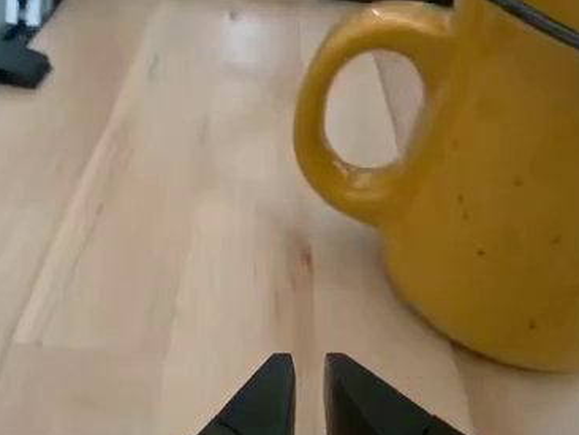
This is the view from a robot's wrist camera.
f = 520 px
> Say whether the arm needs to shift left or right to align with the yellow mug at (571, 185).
Right.
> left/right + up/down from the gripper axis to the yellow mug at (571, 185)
Right by 0.060 m and up by 0.036 m.
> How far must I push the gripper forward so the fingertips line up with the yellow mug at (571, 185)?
0.023 m.
